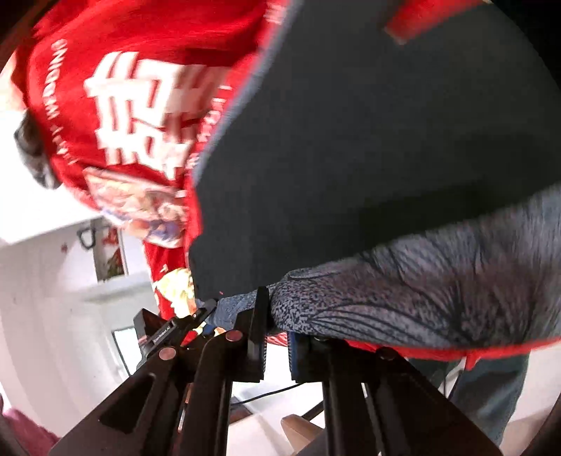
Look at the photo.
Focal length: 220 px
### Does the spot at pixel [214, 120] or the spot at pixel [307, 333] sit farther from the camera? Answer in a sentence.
Between the spot at pixel [214, 120] and the spot at pixel [307, 333], the greater distance from the camera belongs to the spot at pixel [214, 120].

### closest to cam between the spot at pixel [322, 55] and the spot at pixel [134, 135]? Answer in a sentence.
Looking at the spot at pixel [322, 55] and the spot at pixel [134, 135], the camera sits closer to the spot at pixel [322, 55].

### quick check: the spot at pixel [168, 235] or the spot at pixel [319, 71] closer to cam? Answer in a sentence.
Between the spot at pixel [168, 235] and the spot at pixel [319, 71], the one closer to the camera is the spot at pixel [319, 71].

